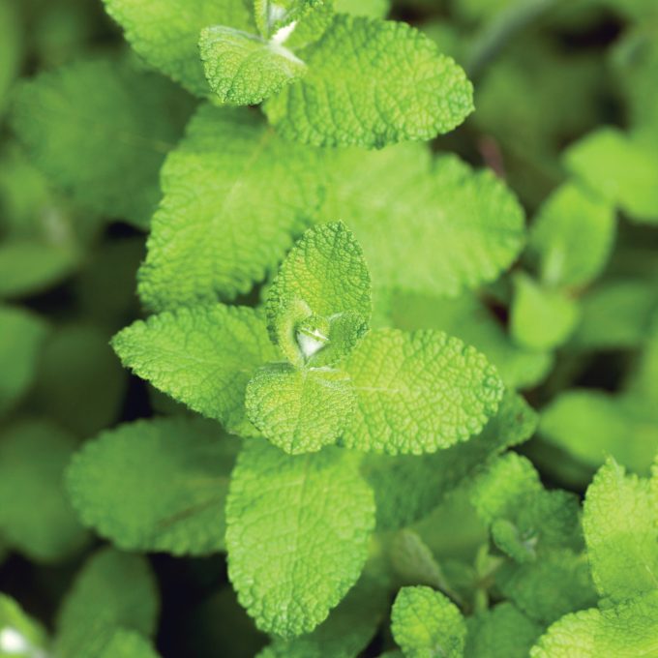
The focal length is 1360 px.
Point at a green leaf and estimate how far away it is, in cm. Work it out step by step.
Location: (372, 87)
Edges: (269, 101), (466, 79)
Apparent span = sqrt((466 - 269)**2 + (101 - 79)**2) = 198 px
Physical span ~ 3.8 cm
Distance from the camera = focal length * physical span / apparent span = 1360 * 3.8 / 198 = 26.1 cm
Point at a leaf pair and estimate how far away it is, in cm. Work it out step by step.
Location: (316, 363)
Edges: (122, 331), (499, 392)
Apparent span = sqrt((499 - 122)**2 + (392 - 331)**2) = 382 px
Physical span ~ 7.1 cm
Distance from the camera = focal length * physical span / apparent span = 1360 * 7.1 / 382 = 25.3 cm
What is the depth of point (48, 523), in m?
0.333
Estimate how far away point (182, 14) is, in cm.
26.7
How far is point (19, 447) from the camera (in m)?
0.346
